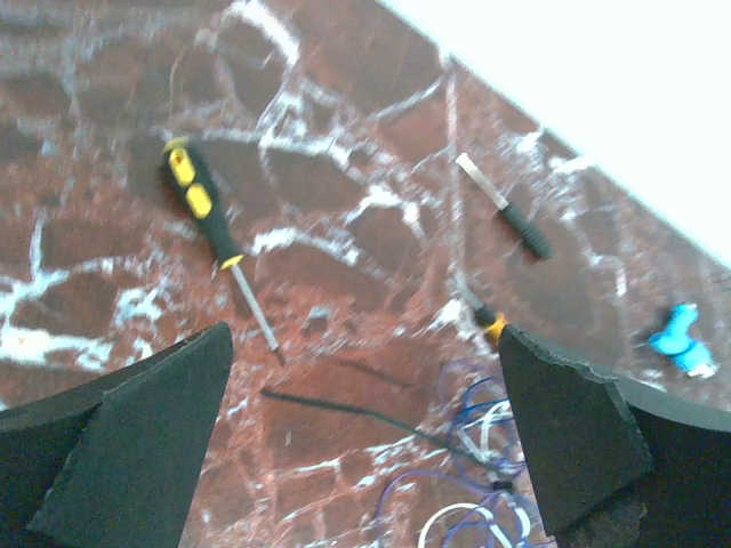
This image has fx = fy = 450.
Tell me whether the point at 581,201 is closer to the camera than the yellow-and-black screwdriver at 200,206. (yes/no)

no

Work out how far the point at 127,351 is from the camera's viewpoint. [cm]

approx. 25.4 cm

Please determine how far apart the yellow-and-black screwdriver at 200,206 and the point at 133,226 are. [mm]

approx. 42 mm

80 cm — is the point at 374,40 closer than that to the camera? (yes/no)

yes

